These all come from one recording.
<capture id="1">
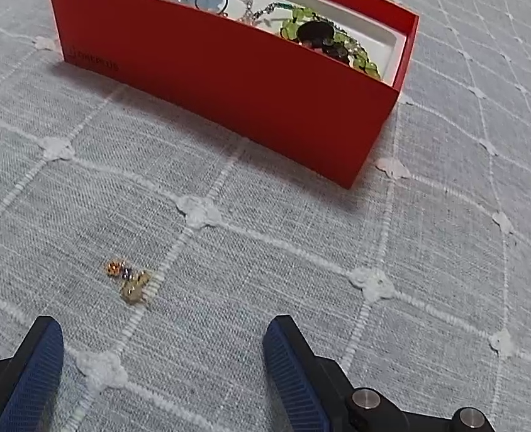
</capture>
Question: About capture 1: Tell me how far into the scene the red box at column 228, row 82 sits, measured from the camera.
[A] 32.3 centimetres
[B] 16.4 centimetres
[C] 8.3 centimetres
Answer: [B] 16.4 centimetres

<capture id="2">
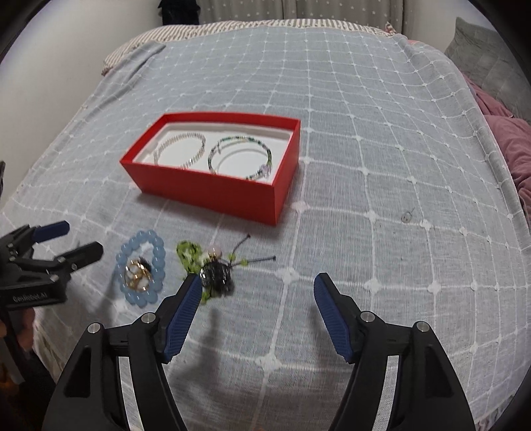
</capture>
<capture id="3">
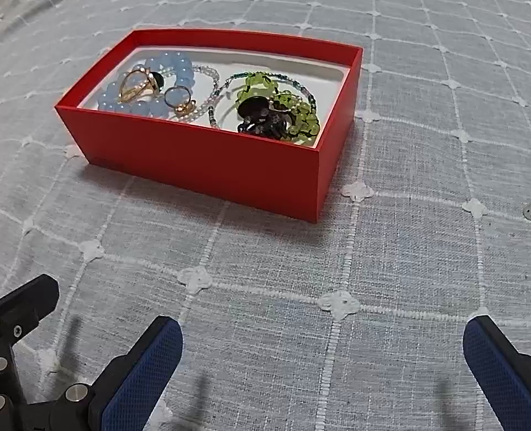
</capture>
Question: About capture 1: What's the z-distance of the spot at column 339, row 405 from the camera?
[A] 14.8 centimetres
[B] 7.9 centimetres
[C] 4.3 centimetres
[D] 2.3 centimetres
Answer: [B] 7.9 centimetres

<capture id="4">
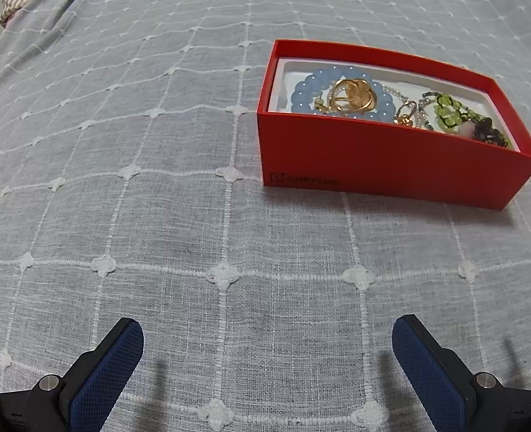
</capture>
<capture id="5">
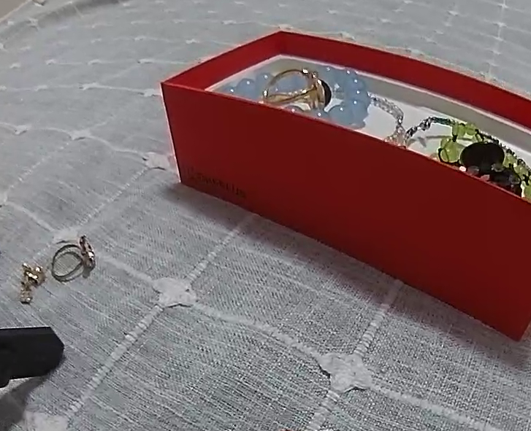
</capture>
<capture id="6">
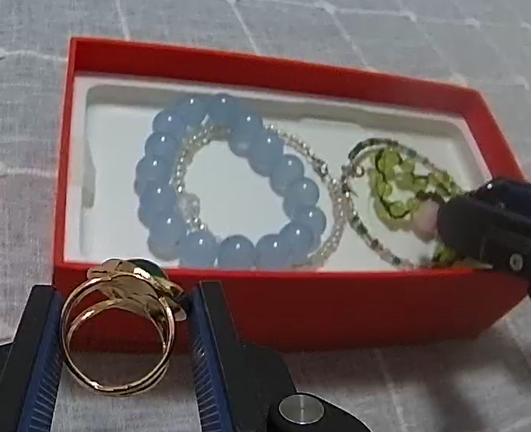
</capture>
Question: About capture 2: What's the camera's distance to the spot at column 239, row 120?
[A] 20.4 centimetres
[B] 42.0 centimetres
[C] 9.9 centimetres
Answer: [A] 20.4 centimetres

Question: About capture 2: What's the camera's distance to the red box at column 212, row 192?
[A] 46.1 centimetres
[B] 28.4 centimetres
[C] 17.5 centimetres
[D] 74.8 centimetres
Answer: [C] 17.5 centimetres

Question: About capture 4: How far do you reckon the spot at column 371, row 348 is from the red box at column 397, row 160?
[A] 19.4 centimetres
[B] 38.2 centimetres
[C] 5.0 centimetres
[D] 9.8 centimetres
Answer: [D] 9.8 centimetres

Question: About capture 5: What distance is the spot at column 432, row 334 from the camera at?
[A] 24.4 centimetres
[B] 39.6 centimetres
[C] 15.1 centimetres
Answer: [C] 15.1 centimetres

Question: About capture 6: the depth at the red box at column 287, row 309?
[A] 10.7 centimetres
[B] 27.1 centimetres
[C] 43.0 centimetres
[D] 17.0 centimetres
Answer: [D] 17.0 centimetres

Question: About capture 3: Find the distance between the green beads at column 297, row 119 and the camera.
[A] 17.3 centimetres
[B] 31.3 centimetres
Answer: [A] 17.3 centimetres

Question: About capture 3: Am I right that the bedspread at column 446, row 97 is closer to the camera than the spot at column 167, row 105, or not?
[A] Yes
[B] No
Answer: [B] No

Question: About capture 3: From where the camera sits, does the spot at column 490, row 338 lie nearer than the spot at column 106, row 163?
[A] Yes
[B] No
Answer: [A] Yes

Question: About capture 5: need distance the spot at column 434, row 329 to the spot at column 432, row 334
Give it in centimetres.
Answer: 0.2 centimetres.

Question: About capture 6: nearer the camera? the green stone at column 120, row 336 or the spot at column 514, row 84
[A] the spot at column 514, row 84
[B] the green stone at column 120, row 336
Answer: [B] the green stone at column 120, row 336

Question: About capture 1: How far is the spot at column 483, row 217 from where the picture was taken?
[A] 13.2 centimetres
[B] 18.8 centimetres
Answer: [B] 18.8 centimetres

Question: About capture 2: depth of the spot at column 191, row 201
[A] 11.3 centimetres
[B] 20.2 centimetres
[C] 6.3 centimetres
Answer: [B] 20.2 centimetres

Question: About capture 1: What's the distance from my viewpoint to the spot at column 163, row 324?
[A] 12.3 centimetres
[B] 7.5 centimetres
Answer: [A] 12.3 centimetres

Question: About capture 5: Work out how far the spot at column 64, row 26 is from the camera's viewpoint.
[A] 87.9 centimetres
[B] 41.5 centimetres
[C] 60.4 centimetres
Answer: [C] 60.4 centimetres

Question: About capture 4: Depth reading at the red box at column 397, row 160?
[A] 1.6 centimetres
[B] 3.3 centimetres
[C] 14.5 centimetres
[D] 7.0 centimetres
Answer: [C] 14.5 centimetres

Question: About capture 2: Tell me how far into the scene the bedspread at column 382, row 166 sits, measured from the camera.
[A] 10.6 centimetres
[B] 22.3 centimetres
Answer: [B] 22.3 centimetres

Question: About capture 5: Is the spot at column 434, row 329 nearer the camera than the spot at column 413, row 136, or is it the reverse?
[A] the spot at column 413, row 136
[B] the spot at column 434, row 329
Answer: [B] the spot at column 434, row 329

